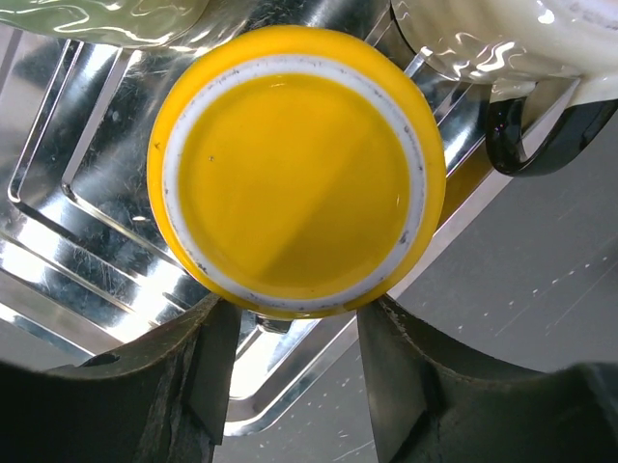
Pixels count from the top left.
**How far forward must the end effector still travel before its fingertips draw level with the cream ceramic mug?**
0.014 meters.

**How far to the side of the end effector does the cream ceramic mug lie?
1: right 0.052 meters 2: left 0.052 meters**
1

